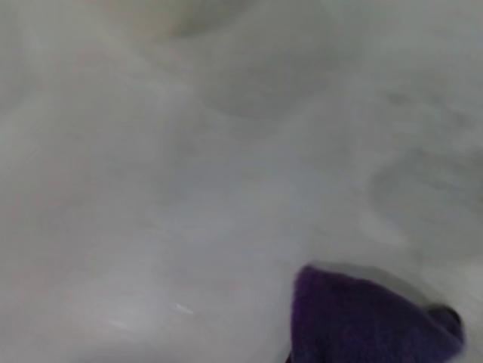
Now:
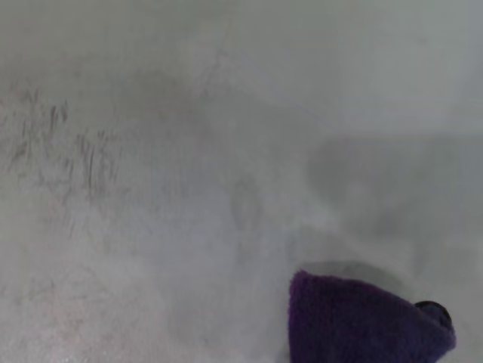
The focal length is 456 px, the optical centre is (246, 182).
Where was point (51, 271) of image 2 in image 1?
[470, 283]
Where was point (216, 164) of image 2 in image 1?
out of view
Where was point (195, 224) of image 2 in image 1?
out of view
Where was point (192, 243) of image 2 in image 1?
out of view
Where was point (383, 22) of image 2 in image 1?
out of view
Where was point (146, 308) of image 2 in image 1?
out of view
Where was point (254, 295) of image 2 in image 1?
out of view
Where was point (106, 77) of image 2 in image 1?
out of view
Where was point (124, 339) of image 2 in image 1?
out of view
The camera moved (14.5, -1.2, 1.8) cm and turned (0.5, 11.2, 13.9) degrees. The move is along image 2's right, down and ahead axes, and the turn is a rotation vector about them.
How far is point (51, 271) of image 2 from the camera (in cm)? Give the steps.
Match in image 1: (470, 283)
Lens distortion: small
Corrected for the turn = (470, 283) rotated by (-0.5, -11.2, -13.9) degrees = (385, 237)
Shift in x = 385 - 51 = 334 px
Pixels from centre = 385 - 246 = 139 px
Depth = (focal length × move right - pixels from centre × move ahead) / shift = (456 × 14.5 - 139 × 1.8) / 334 = (6612 - 250.2) / 334 = 6361.8 / 334 = 19.0 cm
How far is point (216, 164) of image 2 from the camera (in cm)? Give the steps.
Match in image 1: out of view, so can't triangulate
Estimated depth ≈ 21.2 cm
